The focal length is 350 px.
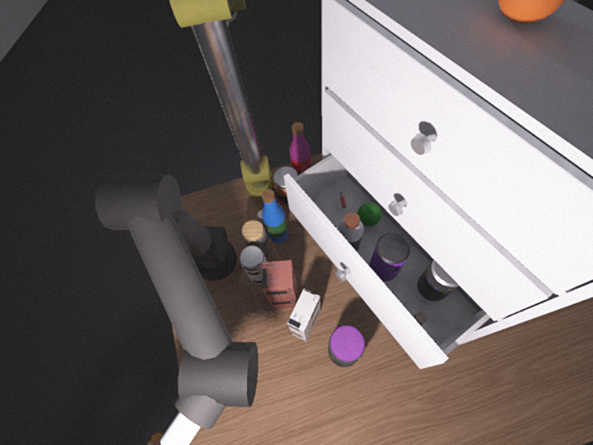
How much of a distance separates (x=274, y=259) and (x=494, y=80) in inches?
29.54

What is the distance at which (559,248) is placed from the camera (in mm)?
372

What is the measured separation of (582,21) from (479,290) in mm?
369

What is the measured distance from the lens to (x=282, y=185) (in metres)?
0.974

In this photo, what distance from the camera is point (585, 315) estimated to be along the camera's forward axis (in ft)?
2.894

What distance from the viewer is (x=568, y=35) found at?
1.220 feet

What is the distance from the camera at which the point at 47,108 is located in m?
2.271

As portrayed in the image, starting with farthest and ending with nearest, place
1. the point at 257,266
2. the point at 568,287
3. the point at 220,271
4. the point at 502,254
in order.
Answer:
1. the point at 220,271
2. the point at 257,266
3. the point at 502,254
4. the point at 568,287

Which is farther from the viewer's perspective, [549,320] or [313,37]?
[313,37]

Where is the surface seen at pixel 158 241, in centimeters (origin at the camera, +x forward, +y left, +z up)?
(55.1, 21.9, -3.0)

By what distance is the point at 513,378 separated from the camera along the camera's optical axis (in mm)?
831

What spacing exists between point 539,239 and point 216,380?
460 millimetres

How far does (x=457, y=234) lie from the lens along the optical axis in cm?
51.3

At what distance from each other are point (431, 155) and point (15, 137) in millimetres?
2628

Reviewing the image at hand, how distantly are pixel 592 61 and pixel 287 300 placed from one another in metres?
0.708

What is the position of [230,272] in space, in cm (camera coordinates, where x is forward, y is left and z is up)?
(99.1, 18.8, -14.3)

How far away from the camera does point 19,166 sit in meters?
2.070

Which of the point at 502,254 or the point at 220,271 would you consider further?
the point at 220,271

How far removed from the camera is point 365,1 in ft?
1.388

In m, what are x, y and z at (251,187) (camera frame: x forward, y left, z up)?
(1.081, 0.140, 0.110)

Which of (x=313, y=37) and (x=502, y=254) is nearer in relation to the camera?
(x=502, y=254)

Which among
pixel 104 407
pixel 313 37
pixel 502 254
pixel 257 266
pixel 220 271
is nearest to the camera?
pixel 502 254

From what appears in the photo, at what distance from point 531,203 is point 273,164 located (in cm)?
165.4
